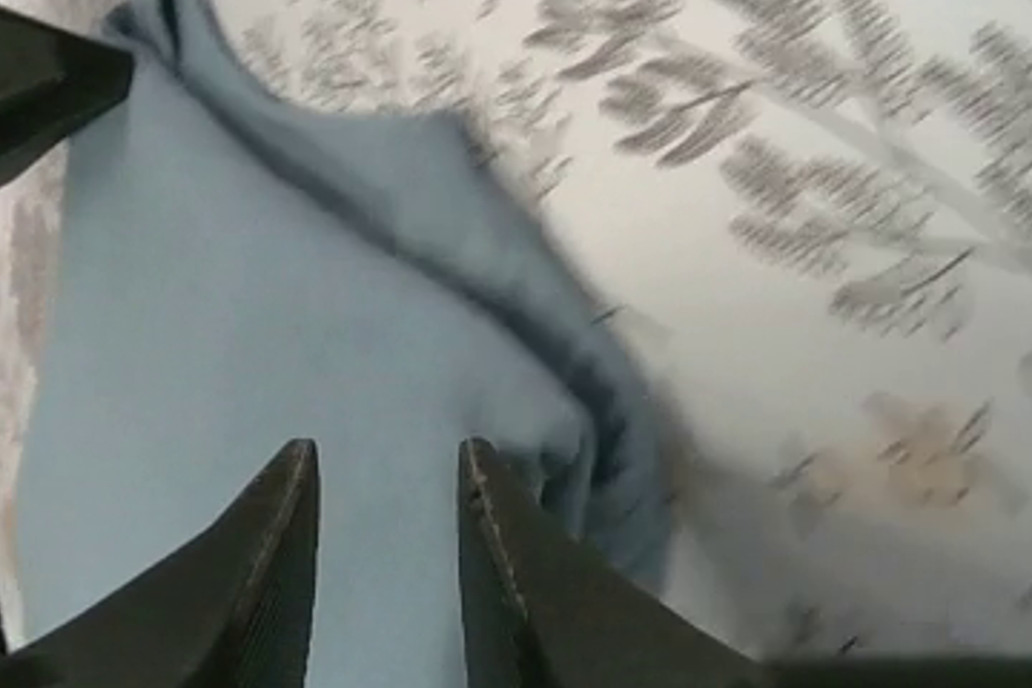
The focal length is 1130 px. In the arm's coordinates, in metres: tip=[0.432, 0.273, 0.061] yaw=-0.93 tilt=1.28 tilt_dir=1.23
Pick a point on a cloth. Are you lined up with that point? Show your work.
Cloth: at (285, 273)
Where the gripper would land, going straight down: (577, 454)
Gap right in the picture: about -0.086 m
Gap up in the picture: about 0.033 m
Picture right, in the arm's axes = (cos(yaw), sin(yaw)) = (cos(-0.93), sin(-0.93)) = (0.598, -0.802)
Picture up, in the arm's axes = (-sin(yaw), cos(yaw)) = (0.802, 0.598)
Move = gap right * picture right + gap up * picture up = -0.086 * (0.598, -0.802) + 0.033 * (0.802, 0.598) = (-0.025, 0.089) m
New position = tip + move = (0.432, 0.273) + (-0.025, 0.089) = (0.407, 0.362) m
Length of the move = sqrt((-0.025)^2 + 0.089^2) = 0.092 m
Lined up (within 0.02 m)? 0.092 >= 0.02, so no
